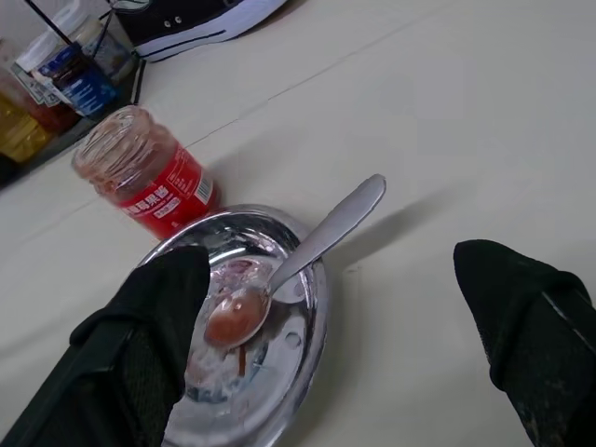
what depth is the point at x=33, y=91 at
0.490 metres

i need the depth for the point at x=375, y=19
0.321 metres

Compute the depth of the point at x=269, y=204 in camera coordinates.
0.241 metres

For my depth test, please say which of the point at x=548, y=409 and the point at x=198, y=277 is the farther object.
the point at x=198, y=277

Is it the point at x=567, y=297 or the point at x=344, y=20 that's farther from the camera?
the point at x=344, y=20

